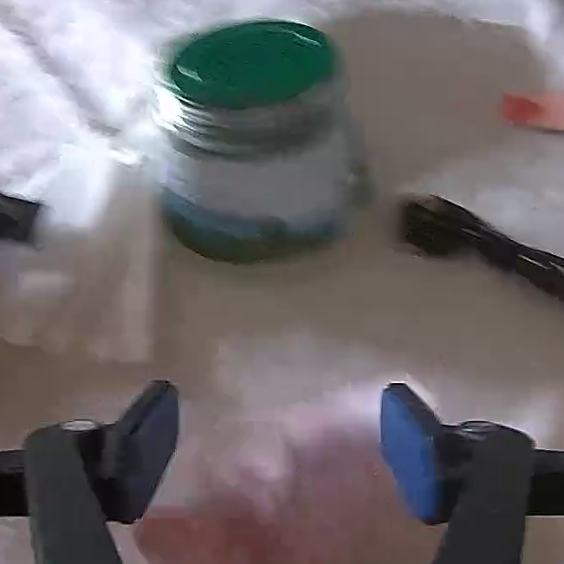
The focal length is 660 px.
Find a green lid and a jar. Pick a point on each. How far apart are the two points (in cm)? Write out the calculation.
Green lid: pixel (260, 63), depth ~ 23.1 cm
Jar: pixel (260, 172), depth ~ 22.7 cm
Difference across the image ~ 4.1 cm
Depth difference = 23.1 - 22.7 = 0.4 cm
Straight-line distance = sqrt(difference across the image**2 + depth difference**2) = sqrt(4.1**2 + 0.4**2) = 4.1 cm
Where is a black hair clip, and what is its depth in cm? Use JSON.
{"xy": [438, 227], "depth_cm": 26.3}
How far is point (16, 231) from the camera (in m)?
0.227
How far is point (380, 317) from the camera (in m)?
0.243
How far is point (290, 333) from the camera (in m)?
0.240
